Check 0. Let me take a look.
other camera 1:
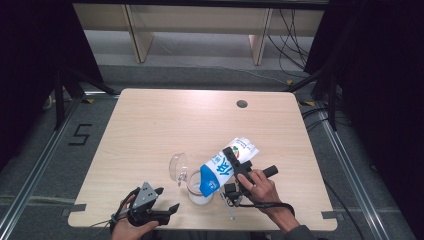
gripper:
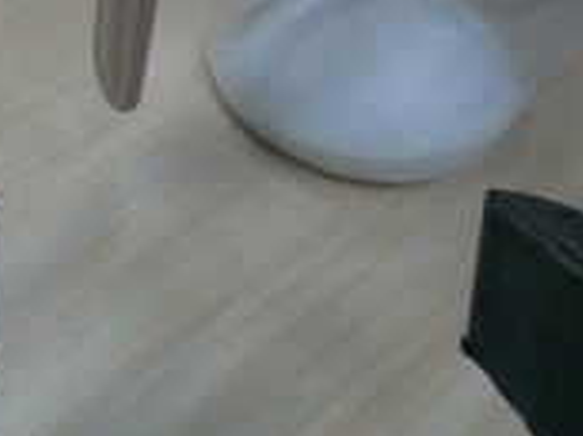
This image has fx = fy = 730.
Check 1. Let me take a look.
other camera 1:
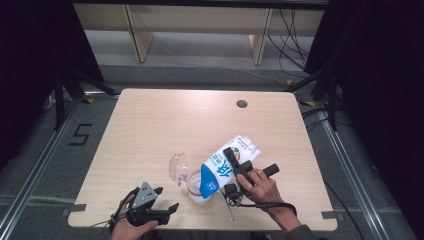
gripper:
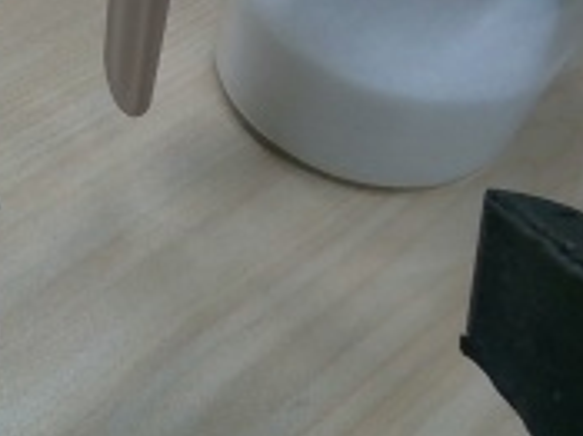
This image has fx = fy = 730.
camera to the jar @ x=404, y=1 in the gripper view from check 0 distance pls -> 13.0 centimeters
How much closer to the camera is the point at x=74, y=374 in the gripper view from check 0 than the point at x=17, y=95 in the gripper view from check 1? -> 3.6 centimeters
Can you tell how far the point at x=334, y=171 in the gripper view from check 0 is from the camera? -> 16.8 centimeters
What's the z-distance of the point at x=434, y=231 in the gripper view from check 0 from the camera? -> 16.8 centimeters
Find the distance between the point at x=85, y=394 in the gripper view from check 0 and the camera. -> 13.0 centimeters
